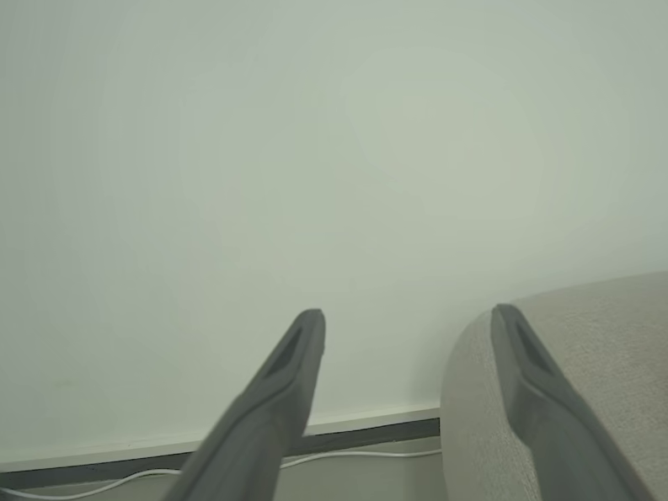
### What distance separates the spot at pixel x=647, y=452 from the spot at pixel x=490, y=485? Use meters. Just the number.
0.107

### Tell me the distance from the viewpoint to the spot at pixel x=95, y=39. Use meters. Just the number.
0.470

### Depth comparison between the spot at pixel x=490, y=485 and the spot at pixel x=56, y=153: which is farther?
spot at pixel x=56, y=153

